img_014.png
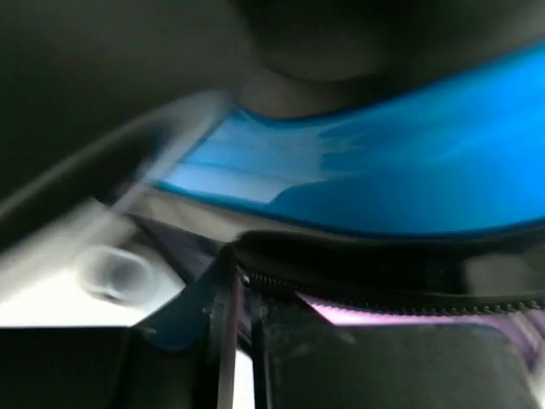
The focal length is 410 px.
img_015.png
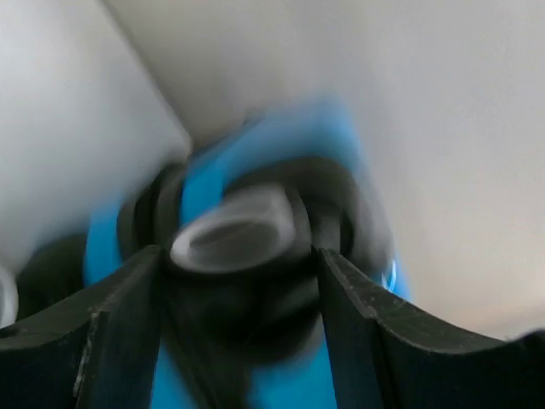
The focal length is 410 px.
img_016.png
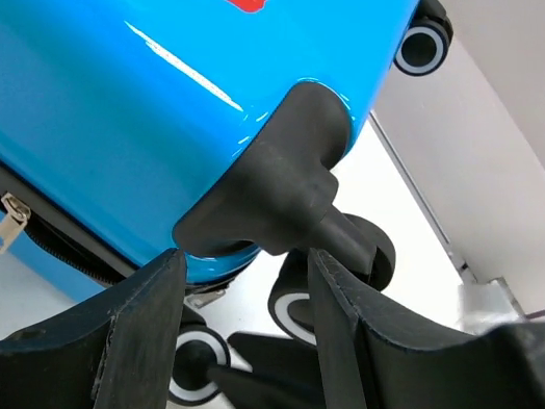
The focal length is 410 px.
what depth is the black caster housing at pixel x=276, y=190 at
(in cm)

16.2 centimeters, roughly.

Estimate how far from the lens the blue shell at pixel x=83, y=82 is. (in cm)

Close to 14.7 centimeters.

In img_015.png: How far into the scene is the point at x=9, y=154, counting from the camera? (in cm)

I'd estimate 29.3 centimeters.

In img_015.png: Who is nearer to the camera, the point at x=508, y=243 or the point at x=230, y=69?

The nearer one is the point at x=230, y=69.

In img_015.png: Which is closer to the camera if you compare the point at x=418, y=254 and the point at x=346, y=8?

The point at x=346, y=8 is in front.

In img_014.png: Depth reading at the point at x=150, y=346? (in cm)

Maybe 4.1 centimeters.

